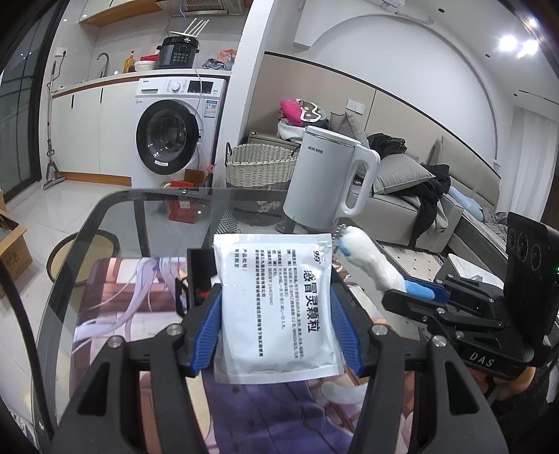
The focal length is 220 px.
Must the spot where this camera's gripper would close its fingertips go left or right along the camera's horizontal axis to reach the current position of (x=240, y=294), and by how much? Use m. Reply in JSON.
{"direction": "left", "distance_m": 0.019}

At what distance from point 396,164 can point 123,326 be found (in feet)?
5.39

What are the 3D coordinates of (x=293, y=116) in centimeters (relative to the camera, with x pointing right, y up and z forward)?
(11.3, 82.0, 136.1)

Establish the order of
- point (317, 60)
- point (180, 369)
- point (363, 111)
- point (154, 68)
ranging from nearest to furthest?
point (180, 369) → point (154, 68) → point (317, 60) → point (363, 111)

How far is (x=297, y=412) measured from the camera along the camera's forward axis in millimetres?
161

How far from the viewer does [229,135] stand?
1.22 metres

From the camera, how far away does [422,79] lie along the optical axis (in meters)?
1.41

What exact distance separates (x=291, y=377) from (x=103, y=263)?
328 millimetres

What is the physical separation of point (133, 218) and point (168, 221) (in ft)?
0.28

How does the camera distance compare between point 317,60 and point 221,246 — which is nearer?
point 221,246

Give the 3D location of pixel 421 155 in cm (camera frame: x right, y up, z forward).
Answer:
(153.4, 82.3, 181.1)

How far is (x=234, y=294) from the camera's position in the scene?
107 millimetres

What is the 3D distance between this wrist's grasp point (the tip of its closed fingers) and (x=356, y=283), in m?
0.28

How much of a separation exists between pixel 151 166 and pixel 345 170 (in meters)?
1.23

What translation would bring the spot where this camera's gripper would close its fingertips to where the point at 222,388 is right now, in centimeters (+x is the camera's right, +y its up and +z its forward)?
(-5.6, -12.5, 4.0)

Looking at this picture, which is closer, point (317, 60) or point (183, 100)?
point (183, 100)

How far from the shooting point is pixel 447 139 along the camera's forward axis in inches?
63.74

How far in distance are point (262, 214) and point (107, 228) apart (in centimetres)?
36.7

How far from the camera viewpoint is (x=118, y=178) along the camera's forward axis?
4.336 feet

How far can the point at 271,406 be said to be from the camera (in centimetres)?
16.4

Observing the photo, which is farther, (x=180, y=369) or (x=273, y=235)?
(x=273, y=235)

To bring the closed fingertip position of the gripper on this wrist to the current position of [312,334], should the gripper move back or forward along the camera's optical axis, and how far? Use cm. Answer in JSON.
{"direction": "back", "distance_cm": 2.5}

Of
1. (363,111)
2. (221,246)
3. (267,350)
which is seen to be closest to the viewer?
(267,350)

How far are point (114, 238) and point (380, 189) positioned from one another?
1428mm

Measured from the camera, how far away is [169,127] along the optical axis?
1177 millimetres

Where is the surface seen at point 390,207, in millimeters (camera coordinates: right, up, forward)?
(744, 163, 1277)

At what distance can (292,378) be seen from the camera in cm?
9.3
